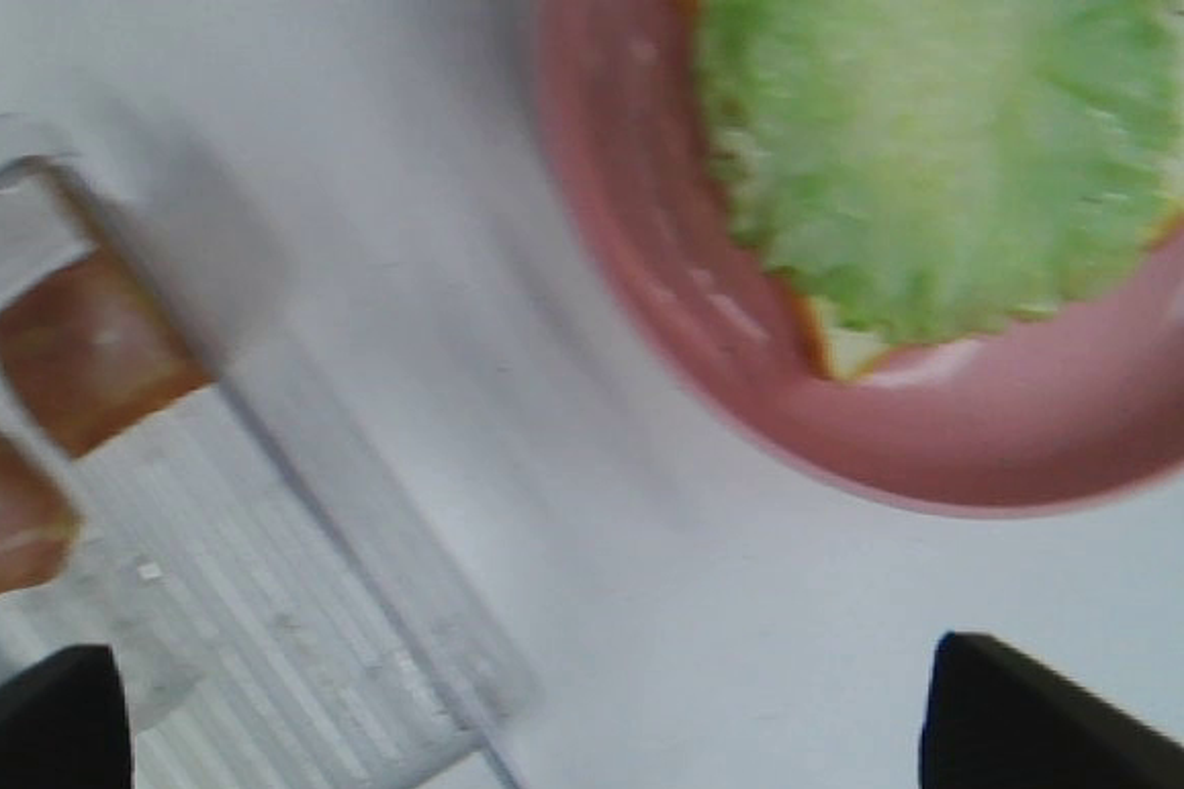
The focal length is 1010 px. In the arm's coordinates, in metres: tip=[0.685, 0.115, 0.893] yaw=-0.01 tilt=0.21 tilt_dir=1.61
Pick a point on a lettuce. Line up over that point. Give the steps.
Lettuce: at (939, 166)
Going straight down, the gripper lands at: (520, 472)
Gap right in the picture ≈ 0.098 m
Gap up in the picture ≈ 0.081 m
Picture right, in the arm's axes = (cos(yaw), sin(yaw)) = (cos(-0.01), sin(-0.01)) = (1.000, -0.010)
Picture up, in the arm's axes = (-sin(yaw), cos(yaw)) = (0.010, 1.000)
Move = gap right × picture right + gap up × picture up = 0.098 × (1.000, -0.010) + 0.081 × (0.010, 1.000) = (0.099, 0.080) m
Goal = tip + move = (0.685, 0.115) + (0.099, 0.080) = (0.784, 0.195) m
Distance to move = √(0.099² + 0.080²) = 0.127 m
Lined up already (within 0.02 m)? 0.127 ≥ 0.02, so no
